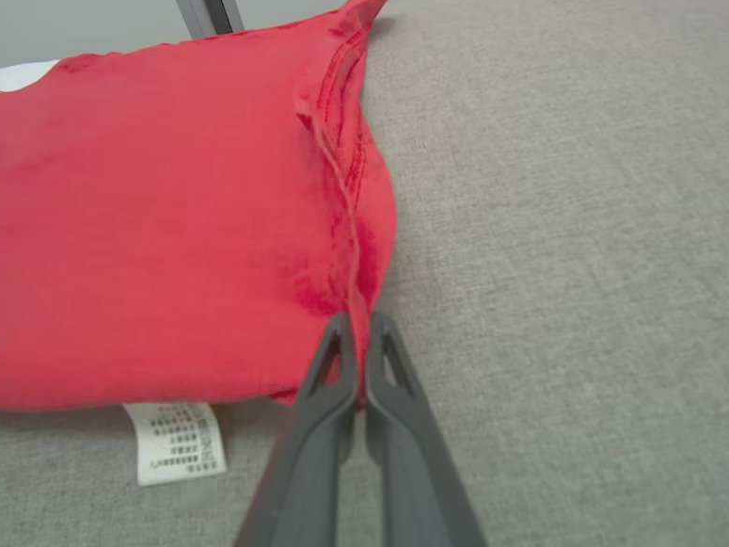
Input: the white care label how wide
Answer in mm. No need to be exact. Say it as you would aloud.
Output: twenty-four millimetres
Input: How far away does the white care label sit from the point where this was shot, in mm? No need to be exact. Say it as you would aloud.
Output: one hundred twenty-six millimetres
